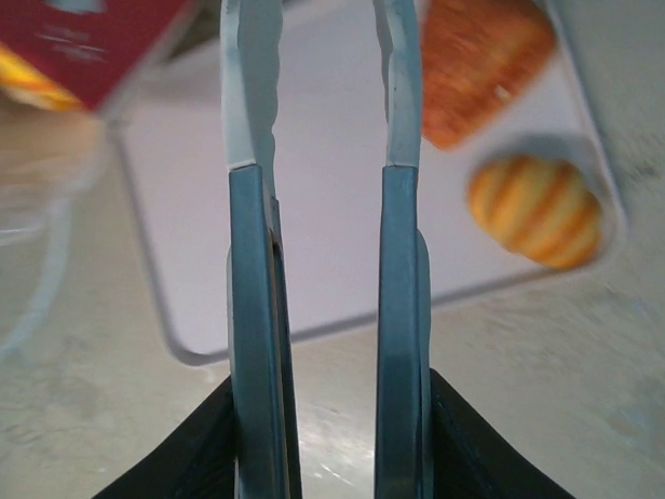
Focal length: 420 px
Point (117,158) nearer to the lens than point (393,54)? Yes or no?
No

how far away is point (654,403) from the camera in this shot
Reply in plain English.
The camera's distance to point (654,403) comes out to 297mm.

Depth of point (315,243) from the viewer? Reply in plain English.
Point (315,243) appears at a camera distance of 354mm.

Compare the depth of point (316,210) and point (391,309); which is closer to the camera? Reply in plain English.
Looking at point (316,210) and point (391,309), what sits nearer the lens is point (391,309).

Does the gap between the lens and point (647,387) exceed 100mm? Yes or no?
Yes

I need the actual distance from point (391,309) to point (654,403), not the on-screen one. Reply in plain English.
The estimated distance from point (654,403) to point (391,309) is 320mm.

Can you measure point (647,387) to point (316,210)? Reply in plain English.
The 3D distance between point (647,387) and point (316,210) comes to 273mm.

